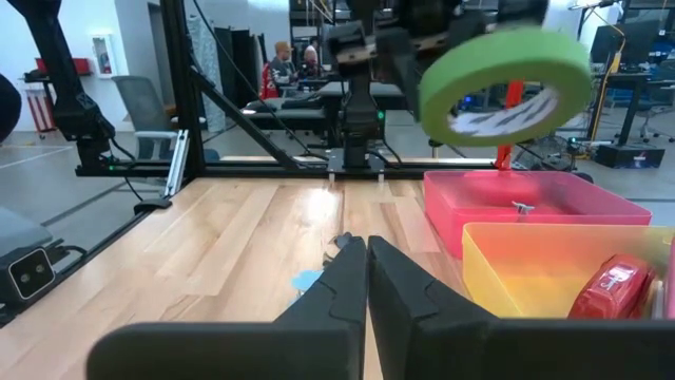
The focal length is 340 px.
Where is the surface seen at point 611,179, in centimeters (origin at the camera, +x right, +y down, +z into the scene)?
(258.0, -11.2, 315.2)

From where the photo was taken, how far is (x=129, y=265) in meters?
0.437

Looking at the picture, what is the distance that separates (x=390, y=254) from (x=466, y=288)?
1.132 feet

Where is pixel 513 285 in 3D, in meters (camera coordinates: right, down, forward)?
(0.208, 0.109, 0.395)

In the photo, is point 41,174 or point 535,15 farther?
point 41,174

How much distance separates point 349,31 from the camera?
12.18 inches

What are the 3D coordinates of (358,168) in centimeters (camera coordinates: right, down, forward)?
(5.1, -5.2, 75.2)

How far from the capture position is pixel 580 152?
3622 millimetres

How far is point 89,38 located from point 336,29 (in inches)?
189.81

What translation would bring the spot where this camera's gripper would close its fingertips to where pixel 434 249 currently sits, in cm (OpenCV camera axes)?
(12.7, 6.1, 36.4)

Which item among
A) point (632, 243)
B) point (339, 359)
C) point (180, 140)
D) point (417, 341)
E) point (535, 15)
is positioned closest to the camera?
point (339, 359)

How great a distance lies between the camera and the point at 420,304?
0.210ft

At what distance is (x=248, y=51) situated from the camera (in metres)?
4.817

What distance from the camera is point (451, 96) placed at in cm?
23.6

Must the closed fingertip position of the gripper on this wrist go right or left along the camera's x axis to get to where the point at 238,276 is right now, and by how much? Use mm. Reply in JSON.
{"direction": "left", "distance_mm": 127}

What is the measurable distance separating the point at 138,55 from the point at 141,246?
4.616 m

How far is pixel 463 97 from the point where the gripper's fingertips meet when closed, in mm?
176

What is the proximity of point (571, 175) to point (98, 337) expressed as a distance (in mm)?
693

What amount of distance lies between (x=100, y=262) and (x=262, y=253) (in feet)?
0.683

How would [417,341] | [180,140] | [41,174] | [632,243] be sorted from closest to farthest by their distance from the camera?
1. [417,341]
2. [632,243]
3. [180,140]
4. [41,174]

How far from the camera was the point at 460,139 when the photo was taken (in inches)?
11.30

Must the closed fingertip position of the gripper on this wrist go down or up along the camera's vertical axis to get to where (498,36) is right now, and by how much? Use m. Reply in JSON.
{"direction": "up", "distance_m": 0.116}

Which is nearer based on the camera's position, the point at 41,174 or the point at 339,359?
the point at 339,359

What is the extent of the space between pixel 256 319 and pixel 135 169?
0.595 meters

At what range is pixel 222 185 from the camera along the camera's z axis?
71.9 centimetres

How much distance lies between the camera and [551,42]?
205mm

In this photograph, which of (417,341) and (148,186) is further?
(148,186)
